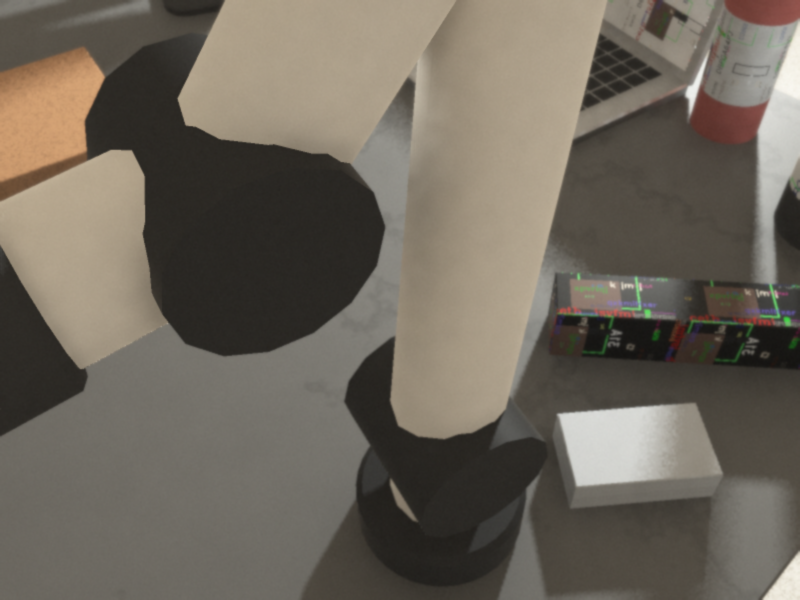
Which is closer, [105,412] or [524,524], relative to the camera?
[524,524]

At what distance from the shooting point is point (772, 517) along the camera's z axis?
1.660ft

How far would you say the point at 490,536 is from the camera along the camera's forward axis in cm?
46.4

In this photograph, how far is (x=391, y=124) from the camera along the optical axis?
766mm

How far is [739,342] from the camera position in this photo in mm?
560

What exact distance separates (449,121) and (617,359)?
35.2 cm

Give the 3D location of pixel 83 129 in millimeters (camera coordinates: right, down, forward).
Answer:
(-274, -147, 725)

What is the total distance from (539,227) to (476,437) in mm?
125

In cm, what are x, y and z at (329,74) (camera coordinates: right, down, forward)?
(-2.0, -6.3, 23.4)

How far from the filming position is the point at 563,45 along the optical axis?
0.254 m

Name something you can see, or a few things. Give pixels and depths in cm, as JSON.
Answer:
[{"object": "block", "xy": [635, 455], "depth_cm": 50.5}]

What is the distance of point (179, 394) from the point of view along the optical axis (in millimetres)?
573

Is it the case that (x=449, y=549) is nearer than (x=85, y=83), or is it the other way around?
(x=449, y=549)

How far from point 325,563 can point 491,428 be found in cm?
15.7

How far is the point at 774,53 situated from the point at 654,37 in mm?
146

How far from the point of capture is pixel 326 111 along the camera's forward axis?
242mm

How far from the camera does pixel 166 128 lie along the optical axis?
256 millimetres

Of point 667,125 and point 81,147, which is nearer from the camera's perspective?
point 81,147
